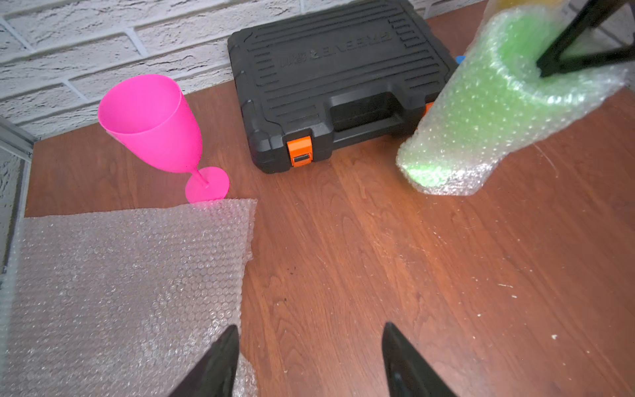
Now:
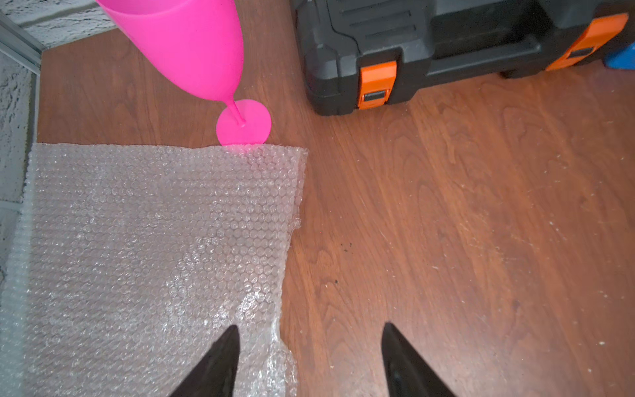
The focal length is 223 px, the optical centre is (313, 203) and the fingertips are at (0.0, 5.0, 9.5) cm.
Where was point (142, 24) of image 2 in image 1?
[132, 138]
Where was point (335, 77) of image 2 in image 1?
[269, 149]
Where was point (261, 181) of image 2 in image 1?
[221, 227]
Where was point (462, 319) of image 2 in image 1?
[382, 314]
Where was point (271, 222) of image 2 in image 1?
[230, 258]
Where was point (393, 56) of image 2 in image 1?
[307, 133]
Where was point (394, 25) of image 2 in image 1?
[305, 115]
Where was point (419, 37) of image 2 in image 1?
[321, 121]
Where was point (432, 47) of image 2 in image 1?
[331, 126]
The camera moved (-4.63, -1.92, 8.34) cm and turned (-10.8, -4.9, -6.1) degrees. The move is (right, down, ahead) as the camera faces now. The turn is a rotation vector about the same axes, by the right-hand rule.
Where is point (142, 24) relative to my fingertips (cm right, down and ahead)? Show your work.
In image 1: (132, 138)
Lens distortion: small
With the camera's turn undone = (132, 138) rotated by (10.8, 4.9, 6.1) degrees = (159, 76)
Parallax in y = 76 - 24 = 52 px
Pixels from centre = 76 - 203 = -127 px
Depth = (focal length · move down - pixels from centre · move ahead) / parallax = (223 · (-1.92) - (-127) · 8.34) / 52 = (-428.16 - (-1059.18)) / 52 = 631.02 / 52 = 12.1 cm
Right of the camera ≈ -9.3 cm
Down from the camera ≈ -9.1 cm
From the fingertips = (right, down, depth) - fingertips = (-9.3, -9.1, 12.1) - (0.0, 5.0, 9.5) = (-9.3, -14.1, 2.6) cm
If I closed now, would that point be between the fingertips? no
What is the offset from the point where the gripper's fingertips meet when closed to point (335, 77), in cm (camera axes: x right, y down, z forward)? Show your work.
In image 1: (269, 149)
Lens distortion: small
With the camera's turn undone = (269, 149) rotated by (10.8, 4.9, 6.1) degrees = (295, 99)
Parallax in x = 295 - 335 = -40 px
Pixels from centre = 295 - 313 = -18 px
Depth = (focal length · move right - pixels from centre · move ahead) / parallax = (223 · (-4.63) - (-18) · 8.34) / (-40) = (-1032.49 - (-150.12)) / (-40) = -882.37 / (-40) = 22.1 cm
Right of the camera ≈ 2.2 cm
Down from the camera ≈ -11.7 cm
From the fingertips = (right, down, depth) - fingertips = (2.2, -11.7, 22.1) - (0.0, 5.0, 9.5) = (2.2, -16.7, 12.6) cm
If I closed now, would that point be between the fingertips? no
